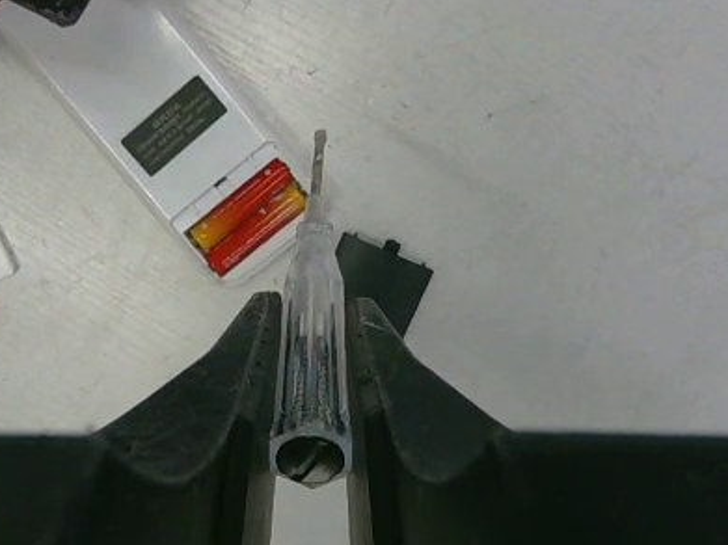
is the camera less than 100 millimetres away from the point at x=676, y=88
No.
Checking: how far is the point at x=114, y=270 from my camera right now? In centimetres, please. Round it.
Around 28 centimetres.
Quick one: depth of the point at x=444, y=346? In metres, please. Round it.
Around 0.30 metres.
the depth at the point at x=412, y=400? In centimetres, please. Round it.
Around 9 centimetres.
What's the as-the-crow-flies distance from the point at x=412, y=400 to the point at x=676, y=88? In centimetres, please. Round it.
Around 25 centimetres.
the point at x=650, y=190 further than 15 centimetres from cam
Yes.
